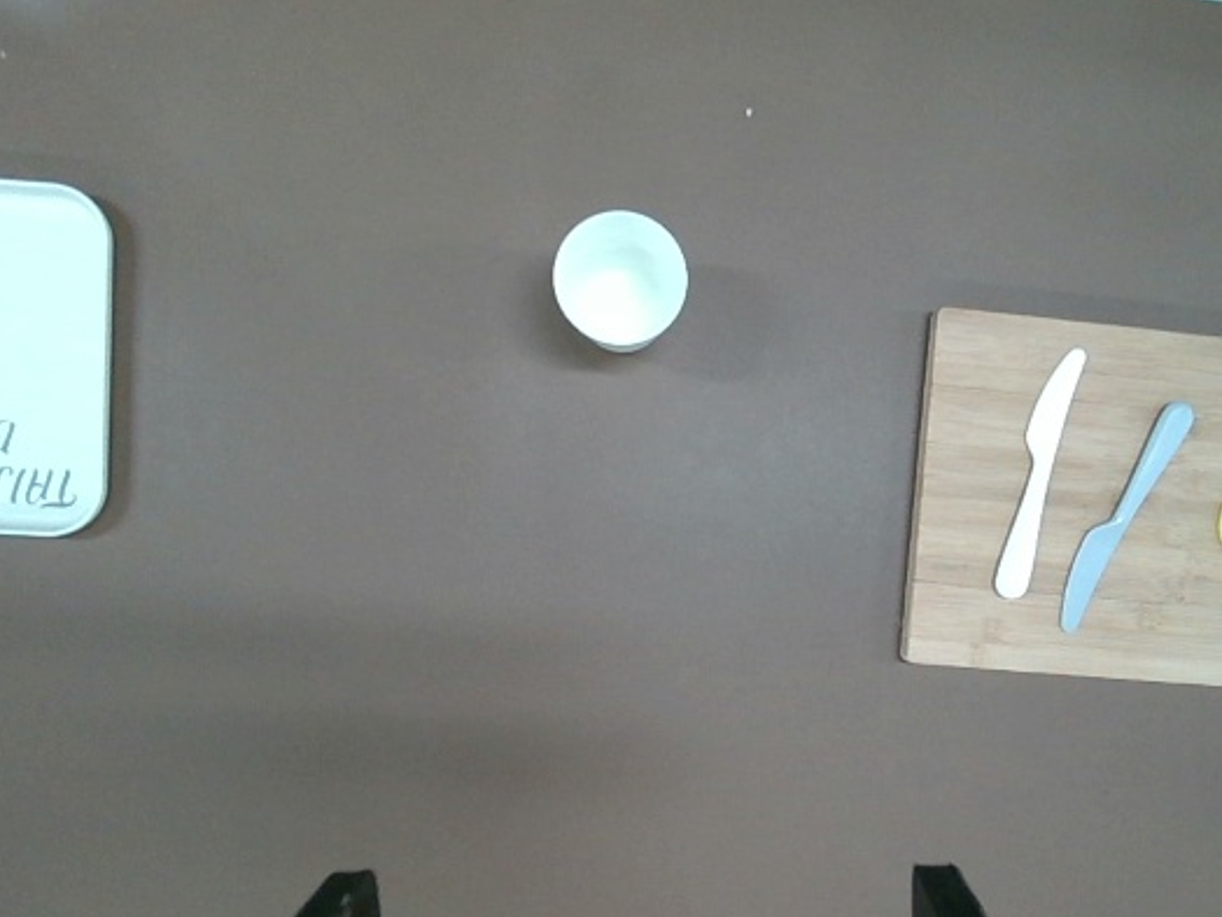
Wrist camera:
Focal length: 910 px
> Is the cup more than 0.1 meters wide, edge to edge?
1) No
2) Yes
1)
> Along the viewing direction, how far away is the wooden cutting board?
1) 0.992 meters
2) 0.616 meters
2)
